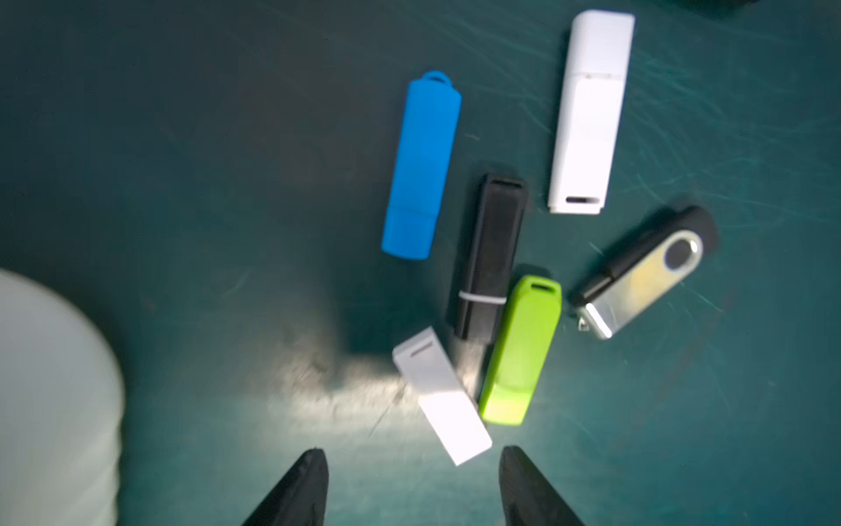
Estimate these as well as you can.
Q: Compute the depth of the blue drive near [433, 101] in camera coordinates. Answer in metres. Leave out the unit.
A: 0.092
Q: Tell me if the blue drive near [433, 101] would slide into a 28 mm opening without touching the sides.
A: yes
